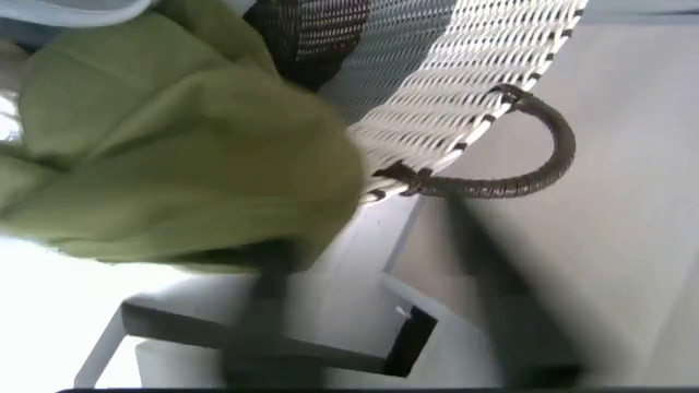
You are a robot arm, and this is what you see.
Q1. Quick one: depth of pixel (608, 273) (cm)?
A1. 65.5 cm

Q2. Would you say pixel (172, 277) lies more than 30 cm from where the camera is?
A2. yes

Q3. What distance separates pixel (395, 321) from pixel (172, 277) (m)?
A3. 0.678 m

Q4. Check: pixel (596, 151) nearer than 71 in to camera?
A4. yes

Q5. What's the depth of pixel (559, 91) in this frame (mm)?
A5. 807 mm

